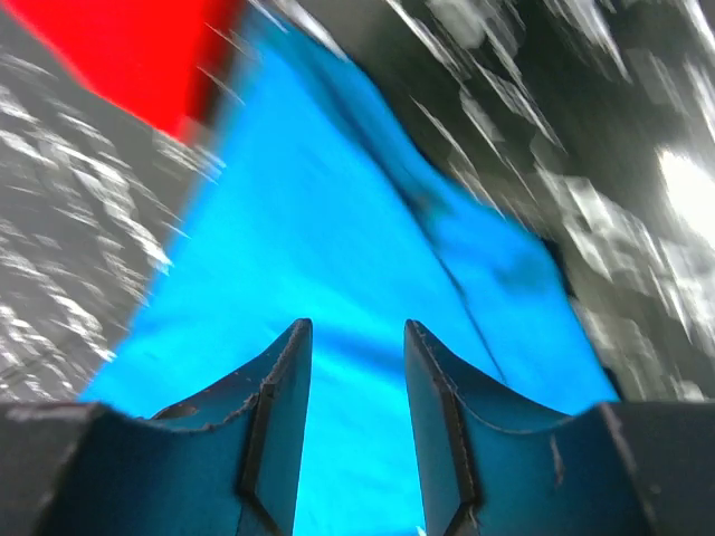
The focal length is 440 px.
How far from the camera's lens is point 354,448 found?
38.0 cm

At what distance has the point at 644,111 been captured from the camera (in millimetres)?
179

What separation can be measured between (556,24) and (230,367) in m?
0.355

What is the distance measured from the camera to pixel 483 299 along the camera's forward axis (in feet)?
0.829

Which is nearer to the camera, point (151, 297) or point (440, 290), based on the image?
point (440, 290)

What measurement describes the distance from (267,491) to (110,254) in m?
0.398

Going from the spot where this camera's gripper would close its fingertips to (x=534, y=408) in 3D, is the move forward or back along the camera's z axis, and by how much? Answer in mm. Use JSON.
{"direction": "back", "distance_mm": 73}

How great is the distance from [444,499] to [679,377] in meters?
0.209

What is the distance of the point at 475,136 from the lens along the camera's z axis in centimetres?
21.3

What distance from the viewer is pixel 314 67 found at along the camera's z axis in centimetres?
23.3

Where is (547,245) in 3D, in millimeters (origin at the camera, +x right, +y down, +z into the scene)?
(95, -14, 223)

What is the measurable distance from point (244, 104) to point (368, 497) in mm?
354

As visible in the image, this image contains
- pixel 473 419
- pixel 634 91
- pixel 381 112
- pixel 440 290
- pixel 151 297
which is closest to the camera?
pixel 473 419

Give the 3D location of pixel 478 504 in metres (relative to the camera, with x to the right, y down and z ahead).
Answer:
(0.017, 0.034, 0.064)

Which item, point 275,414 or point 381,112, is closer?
point 275,414

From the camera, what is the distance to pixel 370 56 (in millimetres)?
217

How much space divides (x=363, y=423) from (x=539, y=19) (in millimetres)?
299

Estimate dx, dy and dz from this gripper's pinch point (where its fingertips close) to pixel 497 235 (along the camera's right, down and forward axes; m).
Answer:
(0.074, -0.039, 0.083)

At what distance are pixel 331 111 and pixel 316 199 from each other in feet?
0.176

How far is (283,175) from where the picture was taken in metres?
0.271

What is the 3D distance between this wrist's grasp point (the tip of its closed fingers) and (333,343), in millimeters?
180

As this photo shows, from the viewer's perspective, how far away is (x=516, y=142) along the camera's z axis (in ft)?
0.677

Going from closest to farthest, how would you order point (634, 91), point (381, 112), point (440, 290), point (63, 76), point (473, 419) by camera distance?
point (473, 419) < point (634, 91) < point (381, 112) < point (440, 290) < point (63, 76)

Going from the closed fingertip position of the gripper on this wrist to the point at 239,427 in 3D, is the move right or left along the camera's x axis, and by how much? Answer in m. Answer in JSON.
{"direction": "left", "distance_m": 0.017}

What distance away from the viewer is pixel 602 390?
0.809ft

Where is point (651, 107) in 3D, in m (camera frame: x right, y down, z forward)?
(0.119, -0.068, 0.177)

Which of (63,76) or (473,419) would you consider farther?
(63,76)
